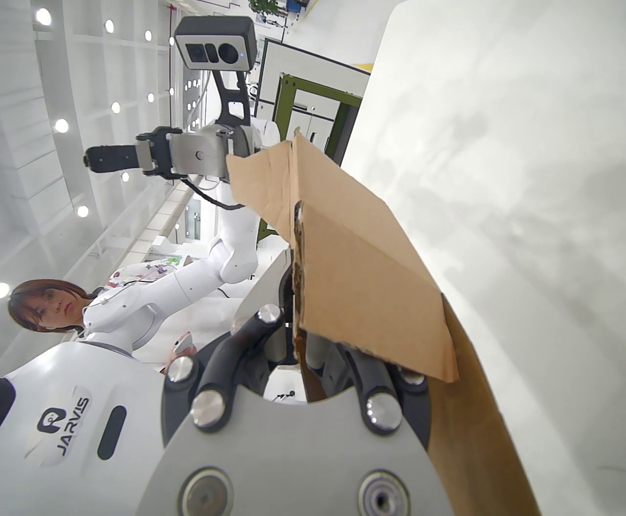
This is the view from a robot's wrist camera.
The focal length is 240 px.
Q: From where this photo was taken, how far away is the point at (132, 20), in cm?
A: about 429.3 cm
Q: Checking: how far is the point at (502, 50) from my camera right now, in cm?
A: about 21.9 cm
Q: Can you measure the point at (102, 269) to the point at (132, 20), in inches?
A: about 209.1 in
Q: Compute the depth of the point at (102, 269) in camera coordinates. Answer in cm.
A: about 491.6 cm
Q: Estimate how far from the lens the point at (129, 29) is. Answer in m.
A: about 4.309 m
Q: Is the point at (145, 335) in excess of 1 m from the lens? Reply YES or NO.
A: NO
